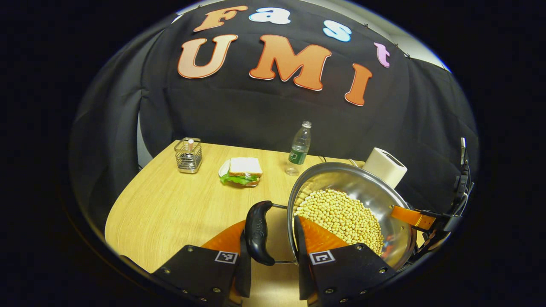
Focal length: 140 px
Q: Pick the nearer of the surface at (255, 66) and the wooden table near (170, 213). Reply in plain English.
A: The nearer one is the wooden table near (170, 213).
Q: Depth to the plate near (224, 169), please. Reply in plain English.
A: 45.0 cm from the camera.
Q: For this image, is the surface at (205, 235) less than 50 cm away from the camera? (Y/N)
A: Y
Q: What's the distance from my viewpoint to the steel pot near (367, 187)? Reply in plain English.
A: 24.2 cm or so.
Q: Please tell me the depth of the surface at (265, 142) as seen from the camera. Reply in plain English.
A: The camera is 72.3 cm from the surface at (265, 142).
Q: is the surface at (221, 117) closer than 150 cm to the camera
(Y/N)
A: Y
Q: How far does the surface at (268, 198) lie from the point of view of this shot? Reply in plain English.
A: Somewhere near 39.3 cm.
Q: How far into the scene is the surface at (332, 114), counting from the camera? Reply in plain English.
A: It's 64.3 cm away.
